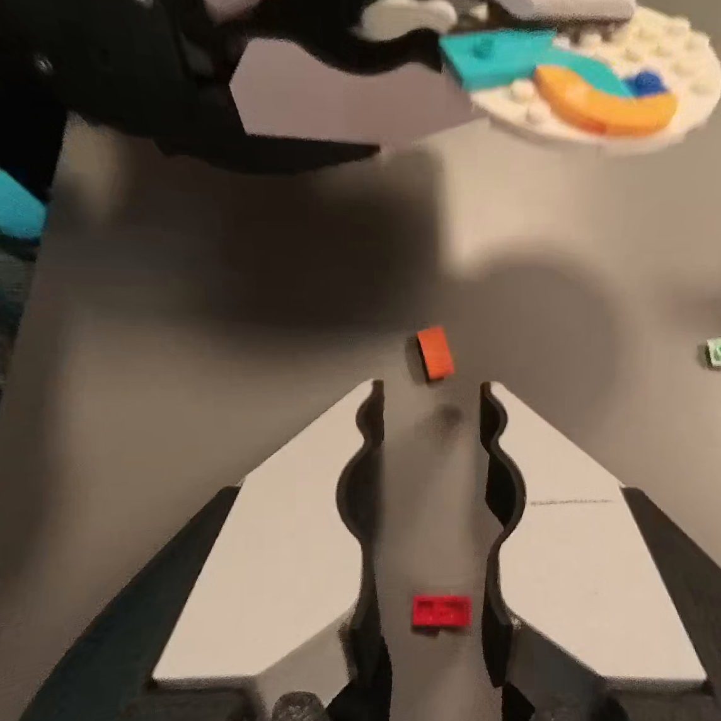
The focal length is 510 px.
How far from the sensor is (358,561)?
0.08 m

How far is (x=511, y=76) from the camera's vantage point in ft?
0.38

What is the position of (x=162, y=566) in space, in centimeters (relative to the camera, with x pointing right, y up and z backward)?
(-3.0, -3.3, -8.1)

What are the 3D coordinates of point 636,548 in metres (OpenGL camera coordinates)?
(0.044, -0.030, -0.072)

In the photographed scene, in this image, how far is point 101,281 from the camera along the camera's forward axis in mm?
201

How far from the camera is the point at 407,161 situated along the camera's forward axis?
20.0 cm

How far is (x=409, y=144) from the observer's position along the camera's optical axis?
202mm

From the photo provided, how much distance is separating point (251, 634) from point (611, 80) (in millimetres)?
125

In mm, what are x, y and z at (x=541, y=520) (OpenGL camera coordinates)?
(31, -28, -80)

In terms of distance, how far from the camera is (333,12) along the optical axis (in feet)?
0.50

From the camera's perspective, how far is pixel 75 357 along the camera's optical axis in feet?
0.63

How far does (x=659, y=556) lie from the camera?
0.231 feet

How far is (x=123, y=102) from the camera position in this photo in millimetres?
168

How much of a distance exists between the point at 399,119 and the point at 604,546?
123 mm
